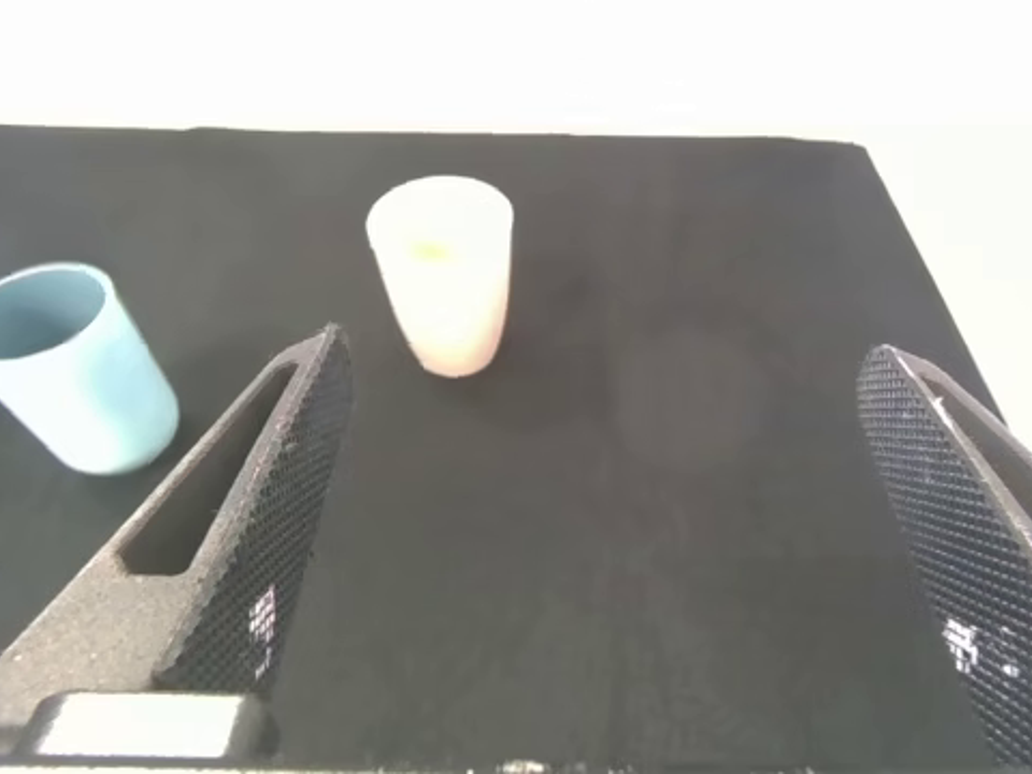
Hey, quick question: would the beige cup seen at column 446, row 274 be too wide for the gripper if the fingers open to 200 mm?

No

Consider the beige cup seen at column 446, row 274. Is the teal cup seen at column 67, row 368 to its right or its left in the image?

left

